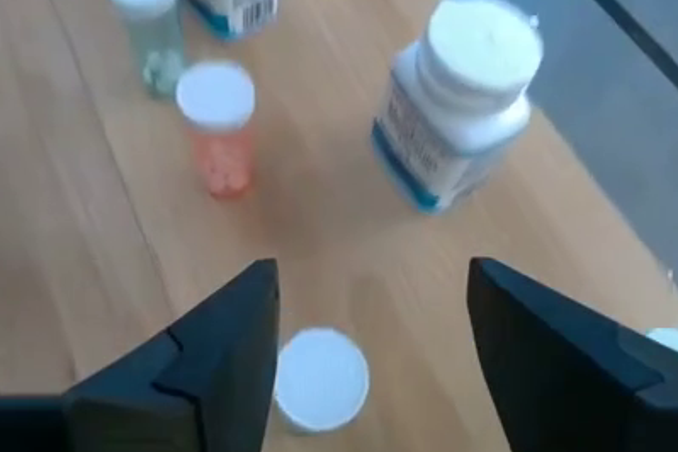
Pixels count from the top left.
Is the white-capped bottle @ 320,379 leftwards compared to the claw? yes
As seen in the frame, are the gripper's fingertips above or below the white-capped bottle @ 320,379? above
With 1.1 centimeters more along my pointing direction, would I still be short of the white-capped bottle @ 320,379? yes
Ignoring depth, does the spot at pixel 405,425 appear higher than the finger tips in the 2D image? no
